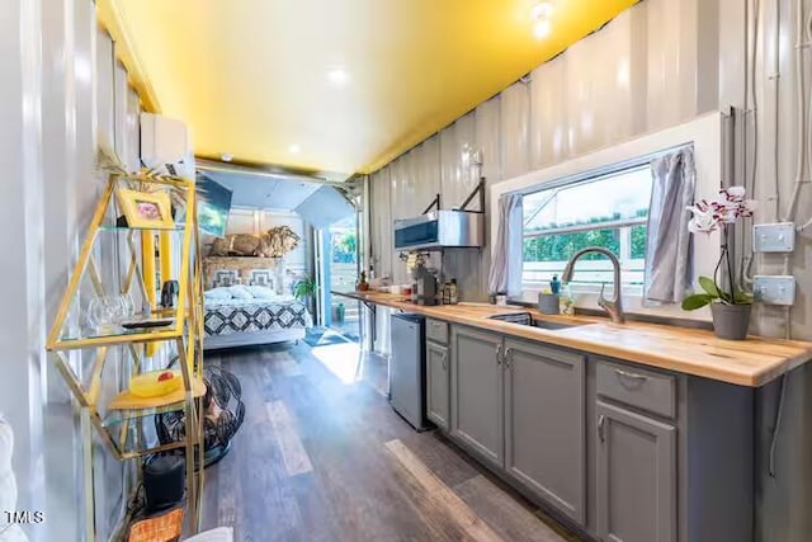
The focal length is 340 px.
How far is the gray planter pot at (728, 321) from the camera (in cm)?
138.8
